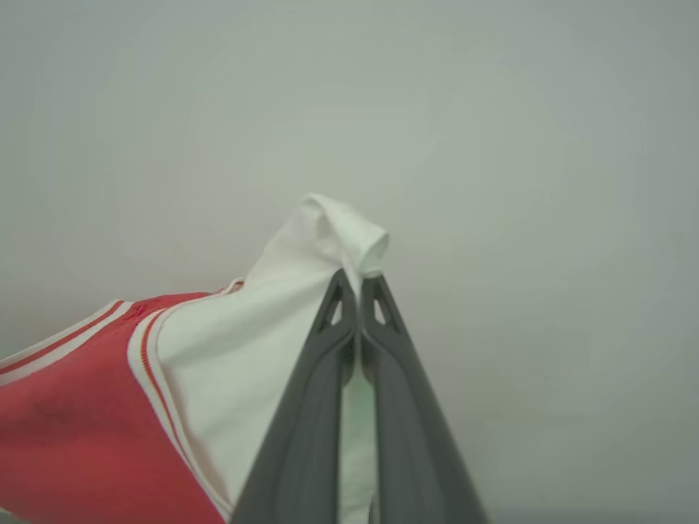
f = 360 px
1. Camera-wise, point 533,423 or point 472,153, which is closer?
The closer one is point 472,153.
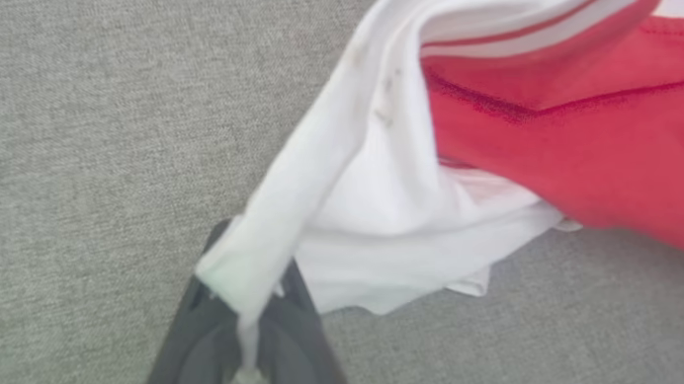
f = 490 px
2. Camera-wise, point 365,185 or point 136,190, which is closer?
The closer one is point 365,185.
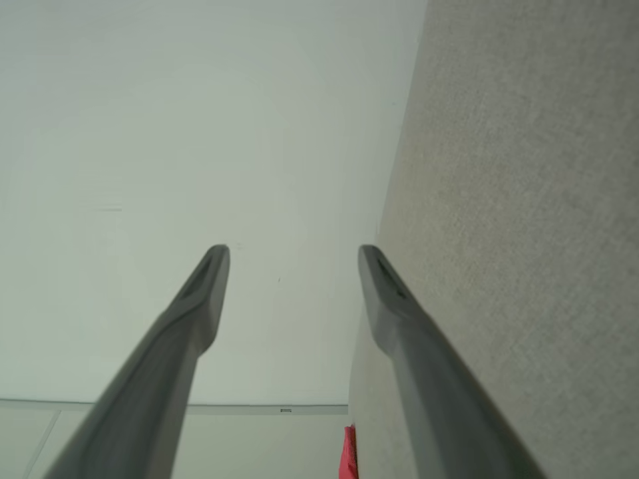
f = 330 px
3. Camera-wise, point 22,256 or point 86,30, which is closer?
The closer one is point 86,30.
